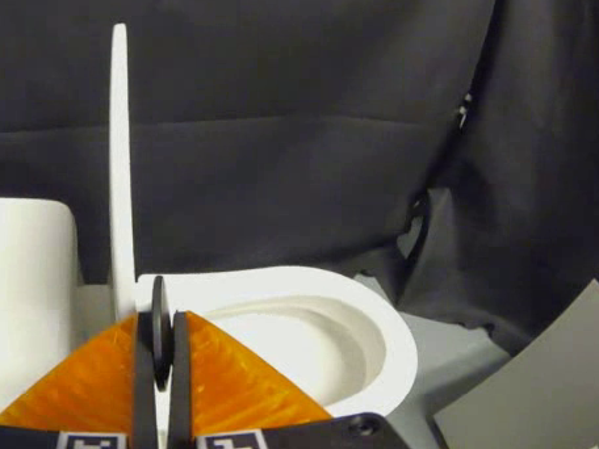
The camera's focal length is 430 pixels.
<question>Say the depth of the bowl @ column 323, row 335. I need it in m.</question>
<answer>0.753 meters</answer>
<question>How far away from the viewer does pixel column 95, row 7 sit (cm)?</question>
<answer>51.3 centimeters</answer>
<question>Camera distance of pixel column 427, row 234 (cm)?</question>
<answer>136.4 centimeters</answer>
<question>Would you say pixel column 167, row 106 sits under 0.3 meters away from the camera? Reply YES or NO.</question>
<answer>NO</answer>
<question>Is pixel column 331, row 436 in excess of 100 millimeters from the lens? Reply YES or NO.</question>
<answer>NO</answer>
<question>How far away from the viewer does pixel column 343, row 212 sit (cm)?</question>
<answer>118.2 centimeters</answer>
